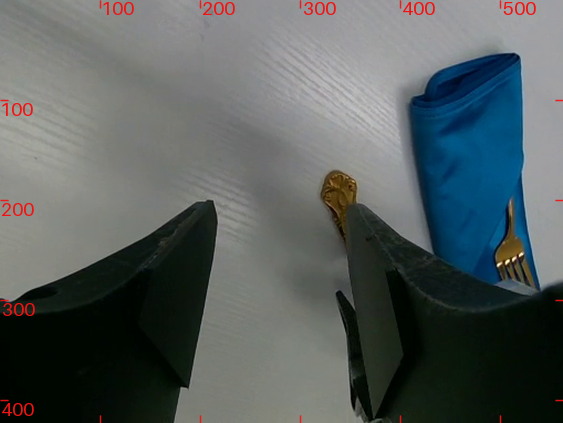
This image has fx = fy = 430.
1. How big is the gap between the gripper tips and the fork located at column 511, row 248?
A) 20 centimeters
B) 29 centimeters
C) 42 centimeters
B
